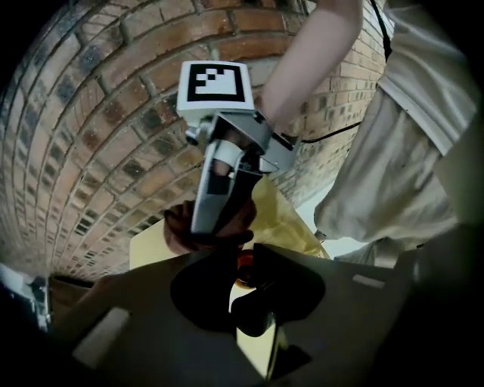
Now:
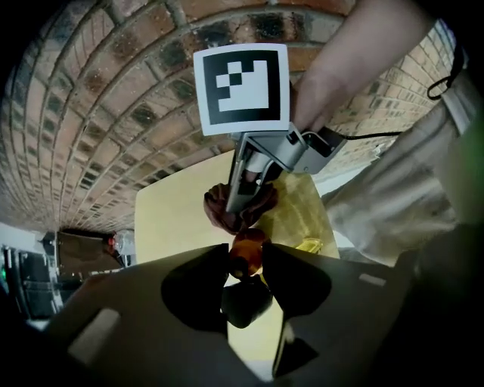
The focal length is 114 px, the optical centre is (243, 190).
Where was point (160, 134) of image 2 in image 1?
[148, 183]
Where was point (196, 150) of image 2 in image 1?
[181, 194]
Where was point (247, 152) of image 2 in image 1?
moved
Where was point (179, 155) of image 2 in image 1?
[166, 200]
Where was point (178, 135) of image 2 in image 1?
[164, 183]
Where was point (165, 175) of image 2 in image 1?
[156, 221]
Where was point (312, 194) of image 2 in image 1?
[289, 212]
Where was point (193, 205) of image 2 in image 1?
hidden
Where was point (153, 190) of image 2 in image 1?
[145, 235]
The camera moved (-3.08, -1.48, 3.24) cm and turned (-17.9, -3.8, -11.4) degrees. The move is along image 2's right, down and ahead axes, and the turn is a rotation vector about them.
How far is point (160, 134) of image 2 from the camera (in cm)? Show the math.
Same point in image 1: (148, 183)
Lens distortion: too large to triangulate
Depth by eye: about 21.1 cm
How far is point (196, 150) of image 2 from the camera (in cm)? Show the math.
Same point in image 1: (181, 194)
Lens distortion: too large to triangulate
Depth by eye: about 29.5 cm
